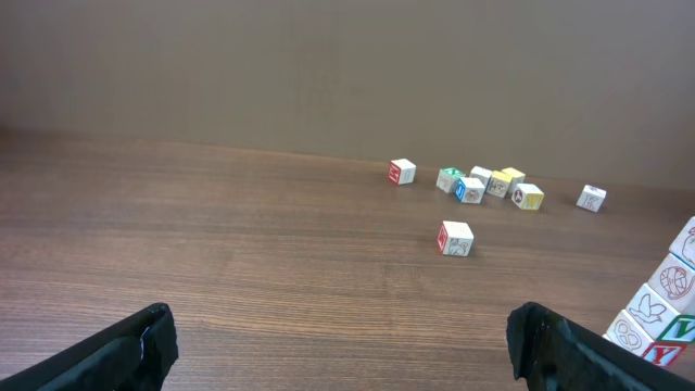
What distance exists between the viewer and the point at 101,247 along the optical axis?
36.1 centimetres

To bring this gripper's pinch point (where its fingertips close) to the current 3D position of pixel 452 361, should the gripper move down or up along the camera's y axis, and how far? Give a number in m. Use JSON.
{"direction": "down", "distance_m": 0.105}

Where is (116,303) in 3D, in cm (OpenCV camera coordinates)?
(-20.1, 9.3, 30.3)

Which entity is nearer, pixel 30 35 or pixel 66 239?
pixel 66 239

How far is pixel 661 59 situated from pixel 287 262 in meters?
0.68

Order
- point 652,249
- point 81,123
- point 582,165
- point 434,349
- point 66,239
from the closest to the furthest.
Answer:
1. point 434,349
2. point 66,239
3. point 652,249
4. point 81,123
5. point 582,165

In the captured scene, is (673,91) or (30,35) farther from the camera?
(673,91)

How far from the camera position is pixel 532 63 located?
22.44 inches

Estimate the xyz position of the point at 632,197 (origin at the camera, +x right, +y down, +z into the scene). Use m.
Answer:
(0.540, 0.001, 0.663)

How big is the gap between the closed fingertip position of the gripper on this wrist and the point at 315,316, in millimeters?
238

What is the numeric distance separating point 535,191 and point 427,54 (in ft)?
0.90

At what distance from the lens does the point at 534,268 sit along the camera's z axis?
1.397 feet

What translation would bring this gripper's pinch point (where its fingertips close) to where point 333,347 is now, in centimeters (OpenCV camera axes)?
(-1.1, 9.2, 19.9)

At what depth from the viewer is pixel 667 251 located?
1.642 feet

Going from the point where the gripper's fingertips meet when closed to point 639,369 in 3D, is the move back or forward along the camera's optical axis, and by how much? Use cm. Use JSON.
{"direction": "back", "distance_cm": 3.5}

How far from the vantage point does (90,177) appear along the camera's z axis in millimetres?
478

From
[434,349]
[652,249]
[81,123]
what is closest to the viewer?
[434,349]

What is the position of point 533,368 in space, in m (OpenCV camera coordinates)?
(0.047, 0.044, 0.089)

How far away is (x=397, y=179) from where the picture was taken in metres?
0.57

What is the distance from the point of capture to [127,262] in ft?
1.14

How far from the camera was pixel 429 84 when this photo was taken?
22.85 inches

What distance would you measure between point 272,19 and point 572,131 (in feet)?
1.81

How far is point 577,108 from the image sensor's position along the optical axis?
0.61m

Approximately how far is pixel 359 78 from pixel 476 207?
10.86 inches

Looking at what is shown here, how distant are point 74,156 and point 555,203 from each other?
2.517 feet

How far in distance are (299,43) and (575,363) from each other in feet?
1.82

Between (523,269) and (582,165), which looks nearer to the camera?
(523,269)
